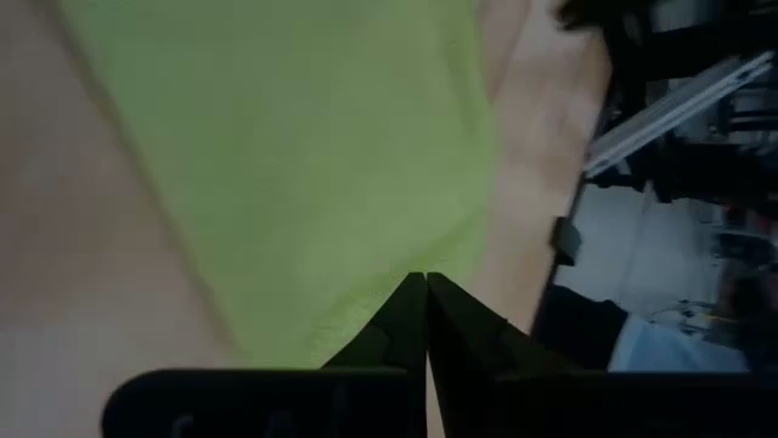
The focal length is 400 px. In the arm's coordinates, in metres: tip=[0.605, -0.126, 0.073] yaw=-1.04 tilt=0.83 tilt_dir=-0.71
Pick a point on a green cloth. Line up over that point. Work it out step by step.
Green cloth: pixel (305, 159)
Spot straight below the gripper: (292, 258)
Gap right in the image ≈ 0.005 m
Gap up in the image ≈ 0.039 m
Image right, in the arm's axes = (cos(yaw), sin(yaw)) = (cos(-1.04), sin(-1.04)) = (0.506, -0.862)
Image up, in the arm's axes = (-sin(yaw), cos(yaw)) = (0.862, 0.506)
Move = gap right × image right + gap up × image up = 0.005 × (0.506, -0.862) + 0.039 × (0.862, 0.506) = (0.036, 0.015) m
Target = tip + move = (0.605, -0.126) + (0.036, 0.015) = (0.641, -0.111) m
Distance to move = √(0.036² + 0.015²) = 0.039 m
Lined up before moving (within 0.02 m)? 0.039 ≥ 0.02, so no
